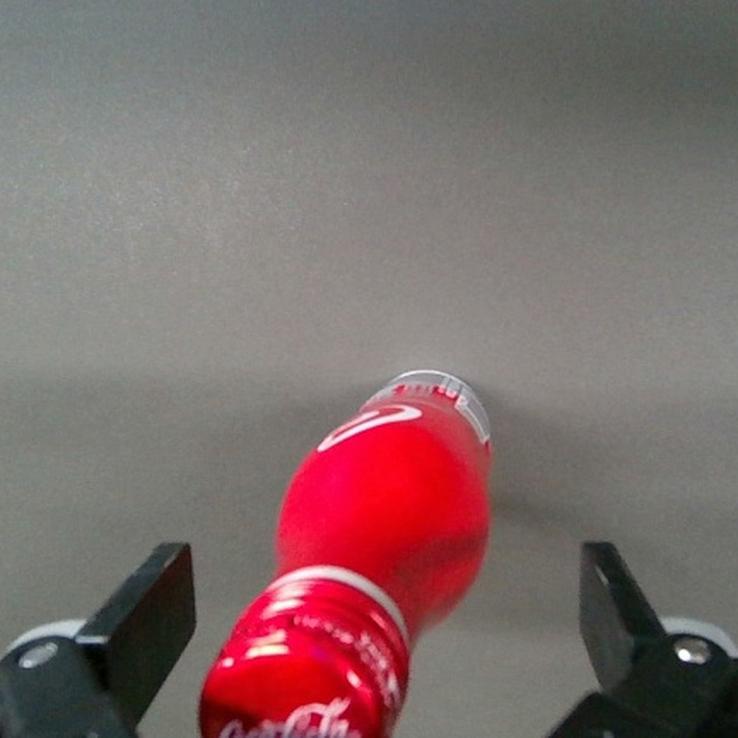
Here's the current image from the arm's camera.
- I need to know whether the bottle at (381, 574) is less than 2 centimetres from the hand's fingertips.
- Nope.
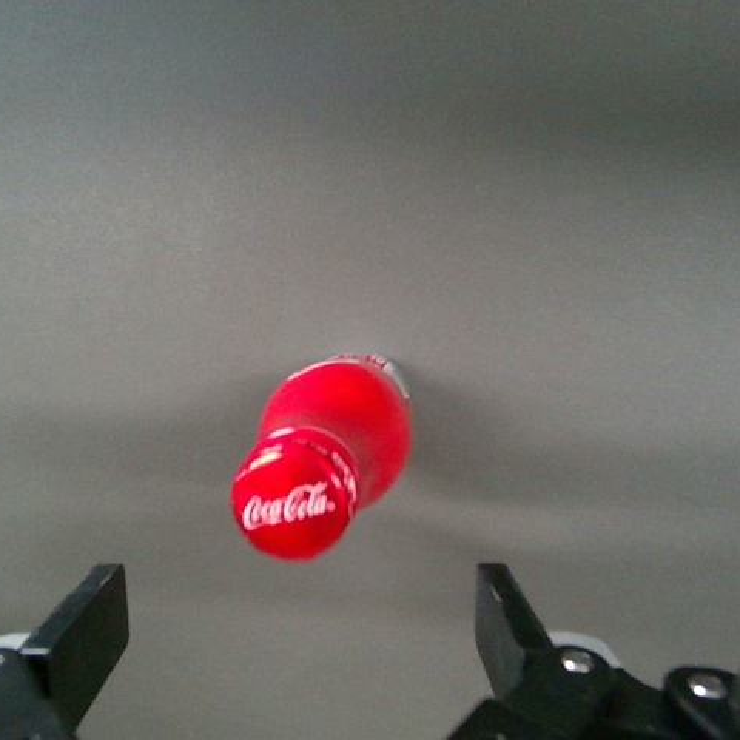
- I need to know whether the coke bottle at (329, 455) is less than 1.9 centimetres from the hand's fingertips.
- Nope.
